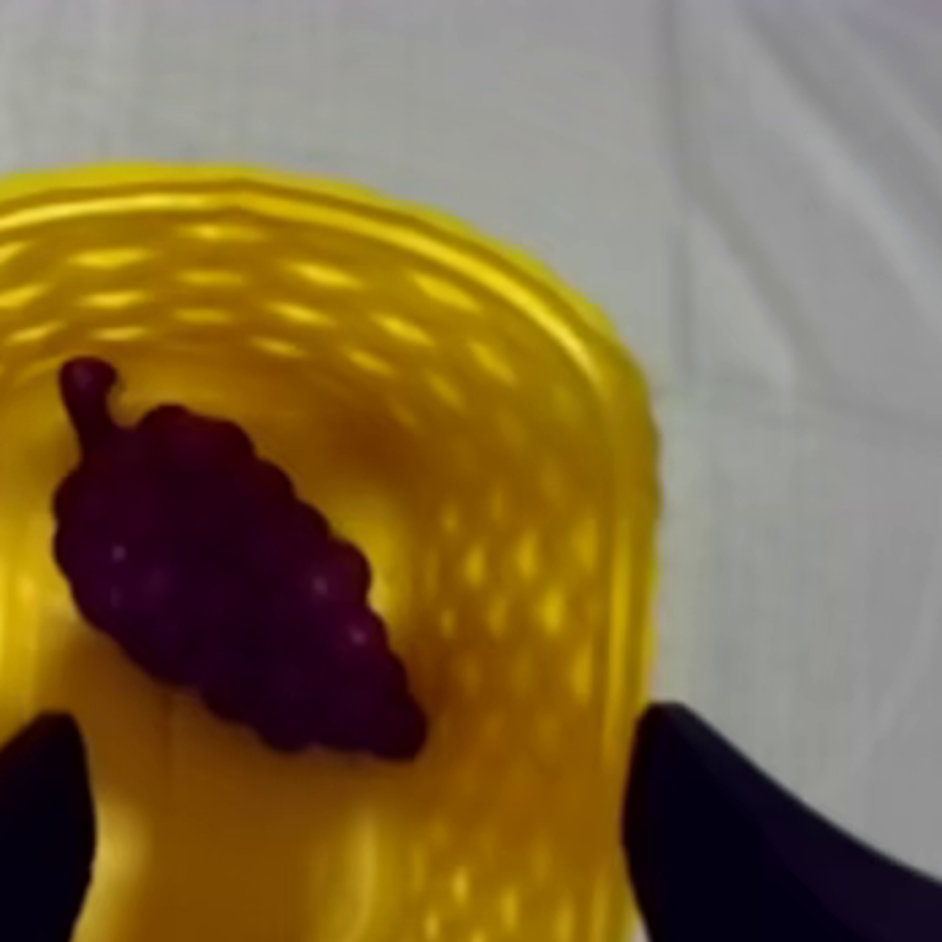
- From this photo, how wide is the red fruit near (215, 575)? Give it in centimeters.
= 5.7
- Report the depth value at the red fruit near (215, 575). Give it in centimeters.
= 25.2
